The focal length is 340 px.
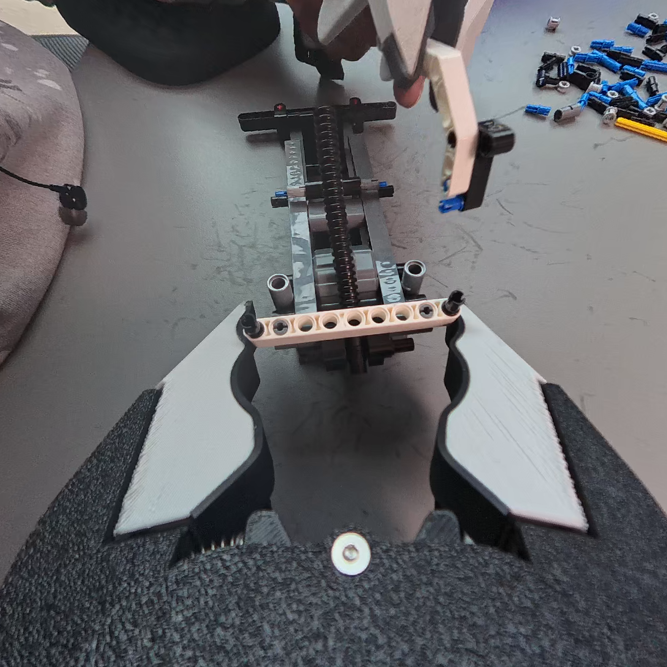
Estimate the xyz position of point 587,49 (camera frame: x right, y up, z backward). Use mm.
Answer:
(200, 223, -255)

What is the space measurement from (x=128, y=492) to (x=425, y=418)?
4.82 inches

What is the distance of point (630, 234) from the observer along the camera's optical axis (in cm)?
18.9

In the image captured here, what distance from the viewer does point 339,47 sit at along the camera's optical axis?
0.202m

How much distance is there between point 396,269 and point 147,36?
0.879 ft

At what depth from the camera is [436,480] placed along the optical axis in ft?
0.248

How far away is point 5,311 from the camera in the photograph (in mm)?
179

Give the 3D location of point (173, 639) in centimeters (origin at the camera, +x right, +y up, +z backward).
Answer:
(-2.0, -3.9, -4.4)

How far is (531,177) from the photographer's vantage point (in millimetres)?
209

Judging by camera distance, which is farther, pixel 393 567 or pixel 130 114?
pixel 130 114

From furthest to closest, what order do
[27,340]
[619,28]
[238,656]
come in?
1. [619,28]
2. [27,340]
3. [238,656]

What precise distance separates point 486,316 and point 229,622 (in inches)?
6.58

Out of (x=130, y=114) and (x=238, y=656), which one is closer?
(x=238, y=656)

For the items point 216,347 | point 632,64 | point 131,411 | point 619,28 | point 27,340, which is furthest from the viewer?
point 619,28

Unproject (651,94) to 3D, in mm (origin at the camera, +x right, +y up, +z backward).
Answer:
(229, 171, -230)

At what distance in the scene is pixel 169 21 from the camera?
253 mm

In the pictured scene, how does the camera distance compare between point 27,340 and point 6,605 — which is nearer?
point 6,605

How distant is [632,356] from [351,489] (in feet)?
0.506

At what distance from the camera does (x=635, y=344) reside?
164 millimetres

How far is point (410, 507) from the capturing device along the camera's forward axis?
14.3 cm

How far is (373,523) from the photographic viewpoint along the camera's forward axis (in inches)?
5.59

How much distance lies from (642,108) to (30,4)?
503 millimetres

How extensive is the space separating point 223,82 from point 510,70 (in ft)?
0.702
